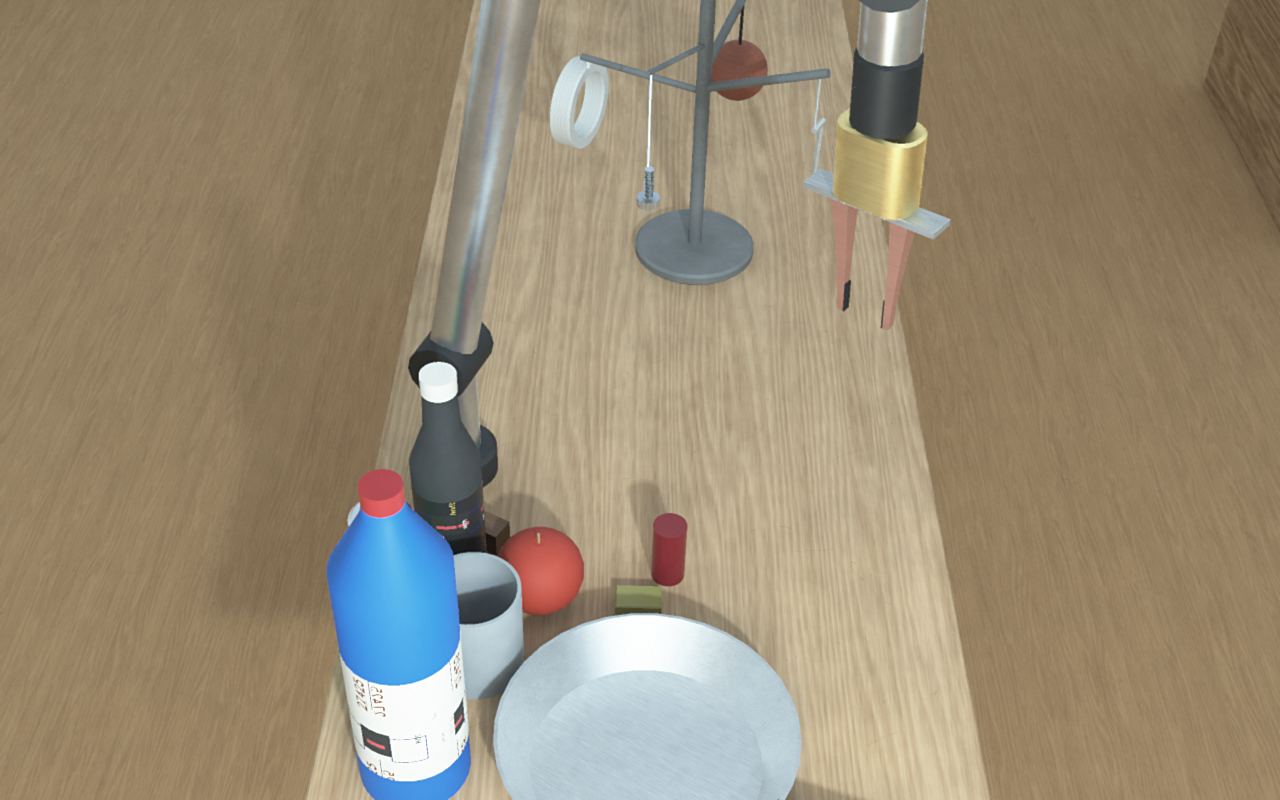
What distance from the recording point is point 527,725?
121.7cm

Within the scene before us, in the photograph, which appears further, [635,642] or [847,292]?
[635,642]

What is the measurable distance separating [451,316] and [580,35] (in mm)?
932

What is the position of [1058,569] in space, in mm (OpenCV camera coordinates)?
(614, 249, 2219)

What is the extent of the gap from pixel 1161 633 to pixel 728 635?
43.62 inches

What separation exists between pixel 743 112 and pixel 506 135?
33.55 inches

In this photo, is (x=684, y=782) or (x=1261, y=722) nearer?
(x=684, y=782)

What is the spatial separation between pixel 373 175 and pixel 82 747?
136.4 cm

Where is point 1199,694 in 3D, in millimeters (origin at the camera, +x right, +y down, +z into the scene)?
(759, 400, 2052)

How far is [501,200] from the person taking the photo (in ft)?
4.025

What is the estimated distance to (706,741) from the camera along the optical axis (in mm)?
1222

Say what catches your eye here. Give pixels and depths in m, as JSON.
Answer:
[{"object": "block", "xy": [638, 599], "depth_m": 1.322}]

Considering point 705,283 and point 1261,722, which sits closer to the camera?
point 705,283

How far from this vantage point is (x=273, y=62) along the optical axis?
3290mm

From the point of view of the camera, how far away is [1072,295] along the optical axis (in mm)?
2722

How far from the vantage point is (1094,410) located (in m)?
2.487

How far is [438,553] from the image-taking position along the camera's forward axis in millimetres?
1038

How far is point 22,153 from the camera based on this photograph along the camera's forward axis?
9.824 feet
